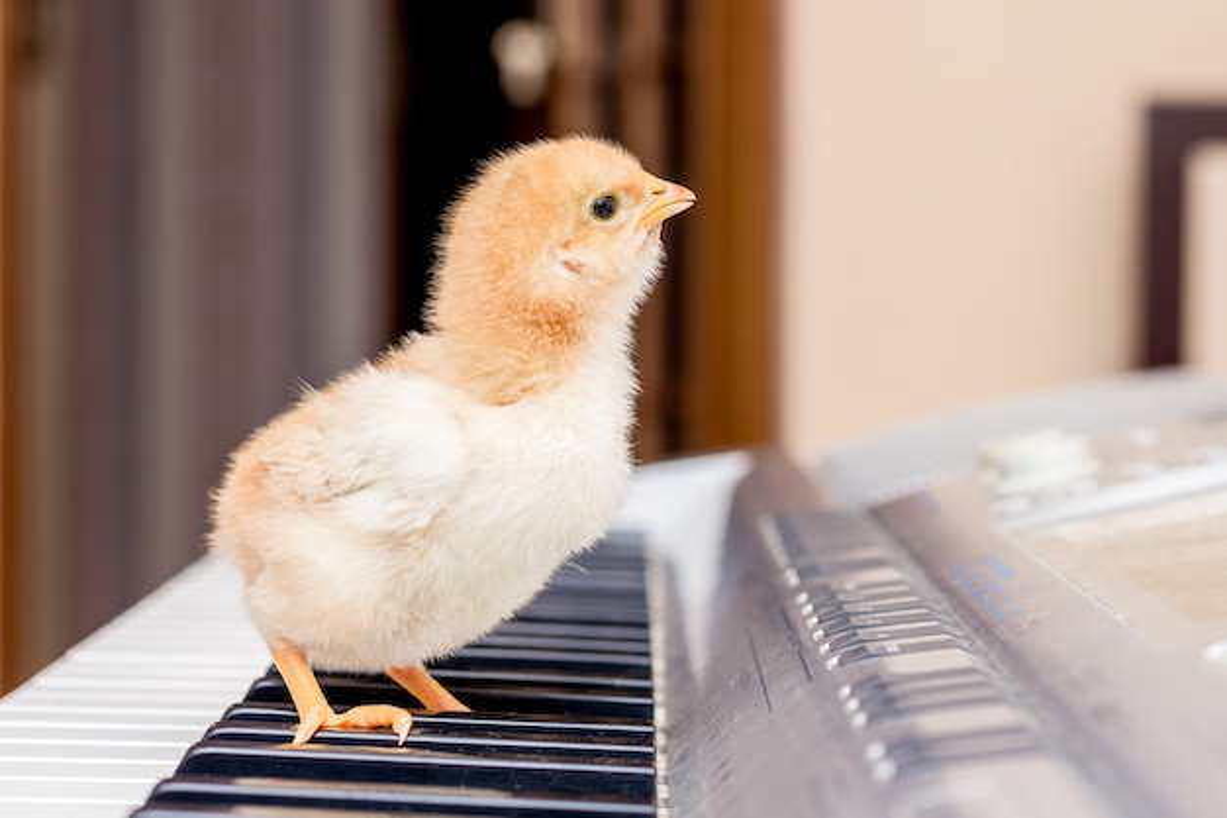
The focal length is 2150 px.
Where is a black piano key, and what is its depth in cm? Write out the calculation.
Location: (424, 767)
Endpoints: (185, 756), (651, 779)
Apparent size = sqrt((651 - 185)**2 + (779 - 756)**2) = 467 px
True size ~ 8.8 cm
Distance from the camera = focal length * true size / apparent size = 2150 * 8.8 / 467 = 40.5 cm
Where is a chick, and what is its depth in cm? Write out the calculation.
Location: (457, 438)
Endpoints: (298, 738), (634, 161)
Apparent size = sqrt((634 - 298)**2 + (738 - 161)**2) = 668 px
True size ~ 13.4 cm
Distance from the camera = focal length * true size / apparent size = 2150 * 13.4 / 668 = 43.1 cm
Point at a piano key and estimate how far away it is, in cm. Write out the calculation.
Location: (463, 726)
Endpoints: (224, 715), (651, 734)
Apparent size = sqrt((651 - 224)**2 + (734 - 715)**2) = 427 px
True size ~ 8.7 cm
Distance from the camera = focal length * true size / apparent size = 2150 * 8.7 / 427 = 43.8 cm
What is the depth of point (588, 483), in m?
0.429
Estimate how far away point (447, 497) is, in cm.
41.8
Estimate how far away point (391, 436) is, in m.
0.425
